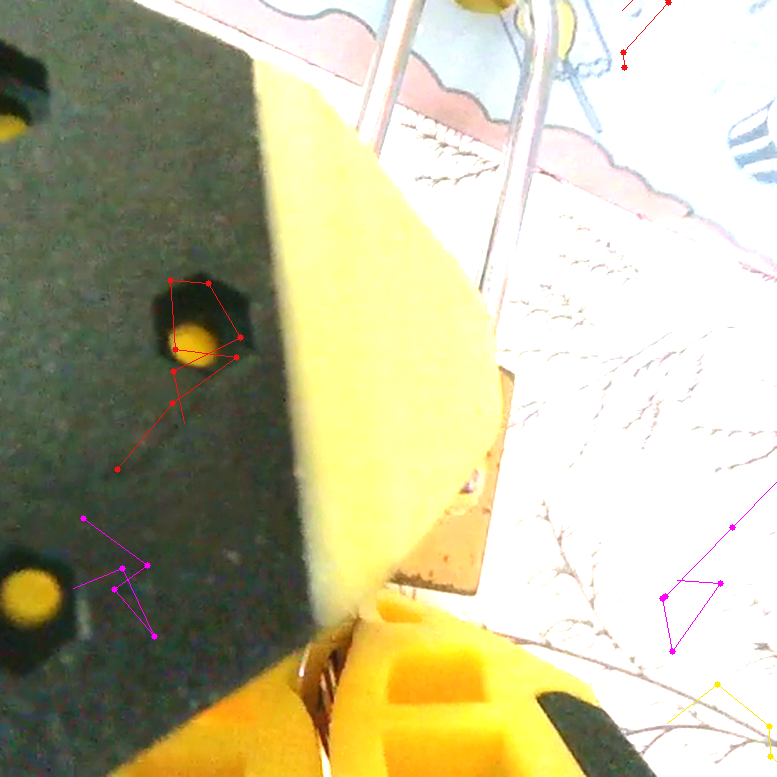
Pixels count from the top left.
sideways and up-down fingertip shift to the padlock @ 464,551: 1.4 cm to the right; 2.6 cm up
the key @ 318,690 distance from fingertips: 1.6 cm
